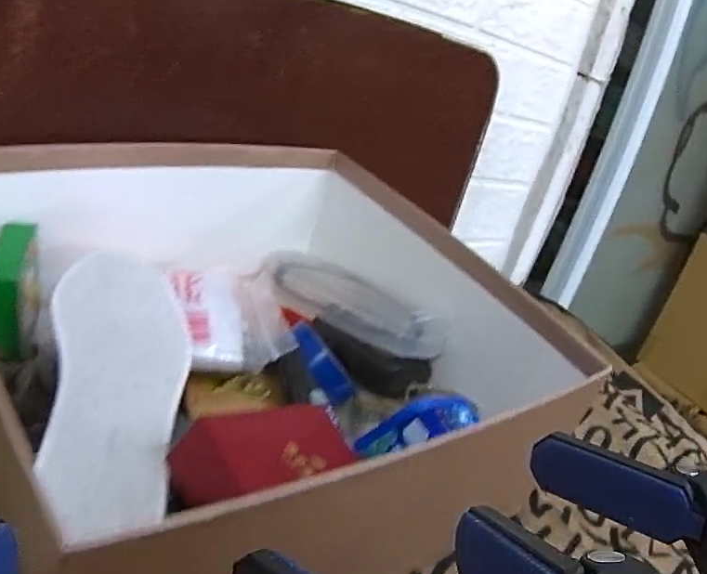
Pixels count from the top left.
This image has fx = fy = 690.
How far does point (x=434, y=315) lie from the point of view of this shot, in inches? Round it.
About 17 in.
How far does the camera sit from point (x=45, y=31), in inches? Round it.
About 13 in.
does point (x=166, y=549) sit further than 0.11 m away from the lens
Yes.
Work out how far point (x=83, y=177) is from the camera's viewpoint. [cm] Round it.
About 39 cm.
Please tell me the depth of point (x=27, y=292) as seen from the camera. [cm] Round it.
About 35 cm.
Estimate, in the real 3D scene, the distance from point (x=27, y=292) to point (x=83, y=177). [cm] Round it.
About 8 cm.
